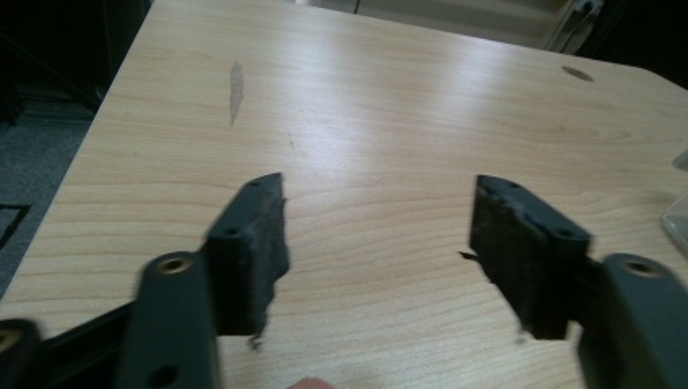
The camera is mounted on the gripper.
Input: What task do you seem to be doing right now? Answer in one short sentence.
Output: The exact task isn't clear, but I seem to be holding my gripper open over a wooden table.
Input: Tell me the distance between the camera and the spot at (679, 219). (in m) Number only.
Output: 0.251
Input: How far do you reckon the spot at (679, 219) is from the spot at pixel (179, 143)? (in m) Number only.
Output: 0.337
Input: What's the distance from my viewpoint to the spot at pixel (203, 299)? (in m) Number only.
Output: 0.059
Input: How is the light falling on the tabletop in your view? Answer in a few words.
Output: Soft, pale reflections toward the far side.
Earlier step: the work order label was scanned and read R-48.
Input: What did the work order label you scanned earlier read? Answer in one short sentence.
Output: The work order label read R-48.
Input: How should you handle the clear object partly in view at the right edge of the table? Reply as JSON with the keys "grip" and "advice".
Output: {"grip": "gentle", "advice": "Bring it fully into view before grasping, then close slowly in case it is fragile."}
